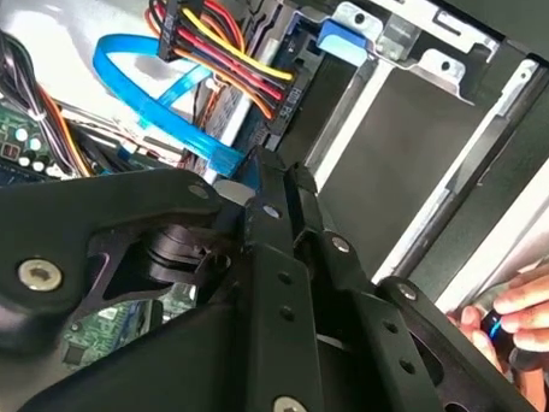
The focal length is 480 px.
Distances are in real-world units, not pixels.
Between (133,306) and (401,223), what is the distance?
0.740ft

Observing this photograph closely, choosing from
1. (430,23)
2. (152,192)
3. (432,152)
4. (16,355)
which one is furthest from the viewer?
(432,152)

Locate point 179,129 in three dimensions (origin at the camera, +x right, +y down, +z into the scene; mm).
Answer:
(-33, -27, 166)

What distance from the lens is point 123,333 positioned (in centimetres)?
37.3

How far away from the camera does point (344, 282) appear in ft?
0.366

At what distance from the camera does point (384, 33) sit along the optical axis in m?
0.164

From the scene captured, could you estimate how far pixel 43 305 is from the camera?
63mm

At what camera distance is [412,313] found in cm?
11.1

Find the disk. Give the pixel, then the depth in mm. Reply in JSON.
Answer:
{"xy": [348, 34], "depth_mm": 162}

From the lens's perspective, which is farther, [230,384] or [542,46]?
[542,46]

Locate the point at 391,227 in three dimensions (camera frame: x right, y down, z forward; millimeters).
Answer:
(57, 10, 238)

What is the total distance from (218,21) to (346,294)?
0.129m

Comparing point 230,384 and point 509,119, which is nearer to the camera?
point 230,384

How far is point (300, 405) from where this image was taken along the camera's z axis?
66 millimetres

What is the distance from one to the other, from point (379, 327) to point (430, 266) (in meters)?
0.106

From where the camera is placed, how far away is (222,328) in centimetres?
8.2

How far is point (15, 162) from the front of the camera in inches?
11.95

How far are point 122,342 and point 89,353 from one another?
0.149 ft
